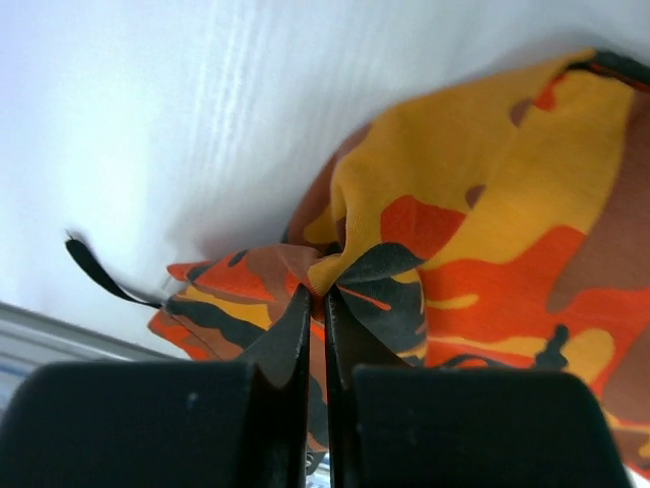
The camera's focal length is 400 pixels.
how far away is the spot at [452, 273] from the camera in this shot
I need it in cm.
About 19.5 cm
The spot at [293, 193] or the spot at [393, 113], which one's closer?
The spot at [393, 113]
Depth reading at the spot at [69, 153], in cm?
About 20.3 cm
